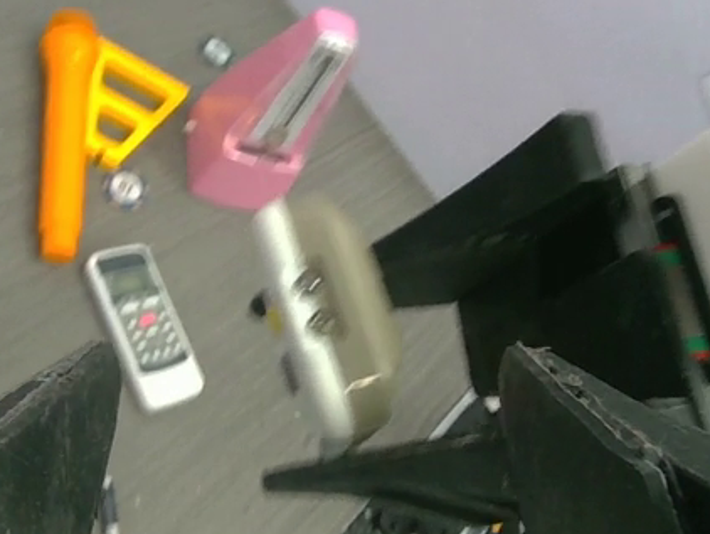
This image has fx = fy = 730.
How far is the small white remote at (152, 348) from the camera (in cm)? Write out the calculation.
Real size ≈ 13.9 cm
Opposite edges: (110, 248), (176, 406)
Size in the image = sqrt((176 - 110)^2 + (406 - 248)^2) = 171 px
Depth = focal length * real size / size in the image = 730 * 13.9 / 171 = 59.3 cm
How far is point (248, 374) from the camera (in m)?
0.63
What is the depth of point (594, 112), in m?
0.77
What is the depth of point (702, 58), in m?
0.69
